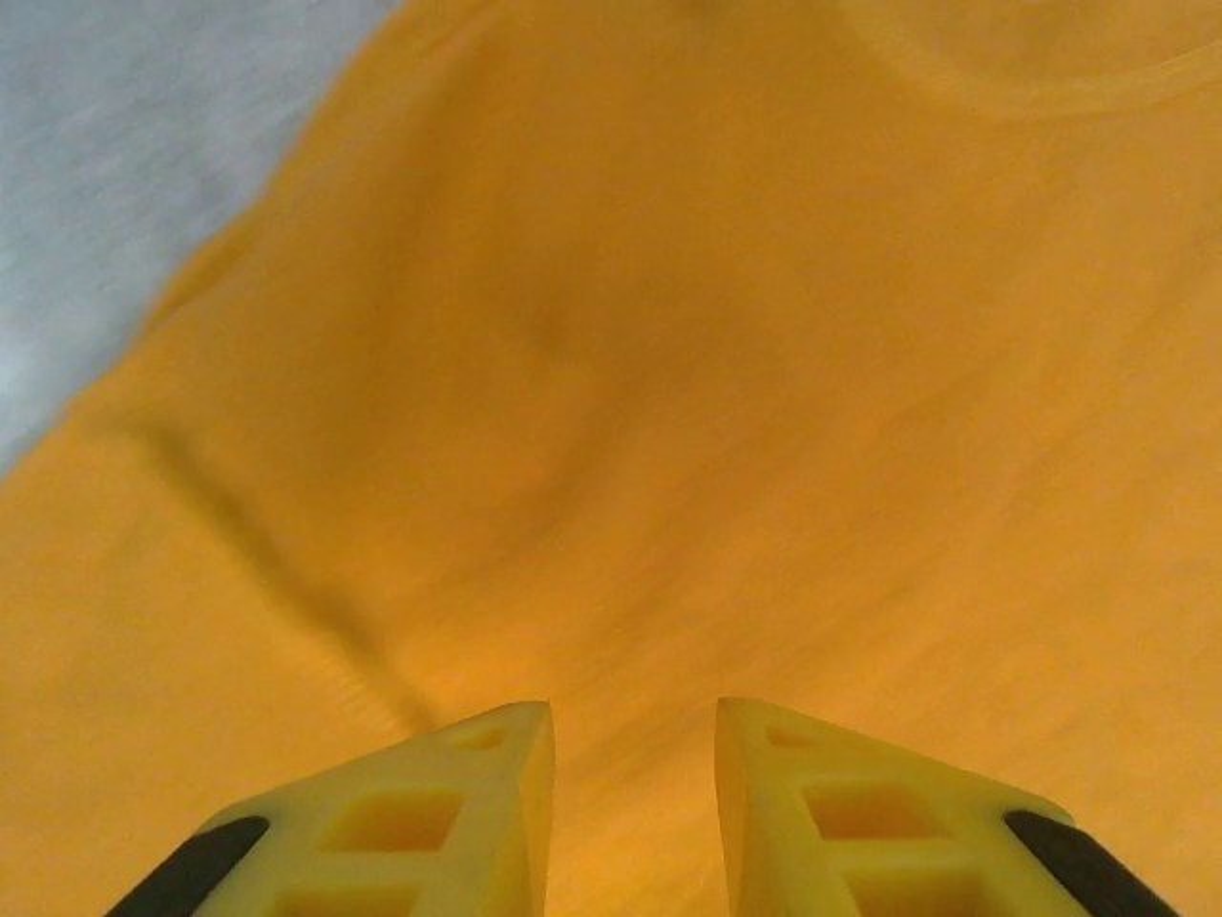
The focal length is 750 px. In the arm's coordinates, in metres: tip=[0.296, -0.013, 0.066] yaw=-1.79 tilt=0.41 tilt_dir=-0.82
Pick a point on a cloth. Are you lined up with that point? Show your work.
Cloth: at (655, 358)
Going straight down, the gripper lands at: (564, 611)
Error right in the image ≈ 0.018 m
Error up in the image ≈ 0.048 m
Image right, in the arm's axes = (cos(yaw), sin(yaw)) = (cos(-1.79), sin(-1.79)) = (-0.217, -0.976)
Image up, in the arm's axes = (-sin(yaw), cos(yaw)) = (0.976, -0.217)
Move = error right × image right + error up × image up = 0.018 × (-0.217, -0.976) + 0.048 × (0.976, -0.217) = (0.043, -0.028) m
Target = tip + move = (0.296, -0.013) + (0.043, -0.028) = (0.339, -0.041) m
Length of the move = √(0.043² + (-0.028)²) = 0.051 m
Lined up (within 0.02 m)? 0.051 ≥ 0.02, so no
